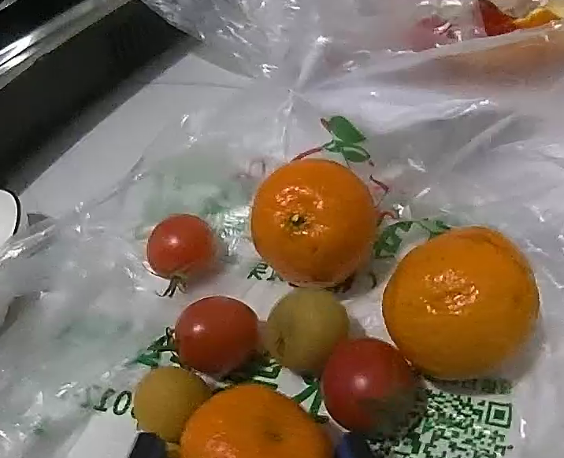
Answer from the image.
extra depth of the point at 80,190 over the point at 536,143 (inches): 6.3
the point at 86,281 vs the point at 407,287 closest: point at 407,287
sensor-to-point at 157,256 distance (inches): 7.4
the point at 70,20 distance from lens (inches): 13.9
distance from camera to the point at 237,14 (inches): 12.4
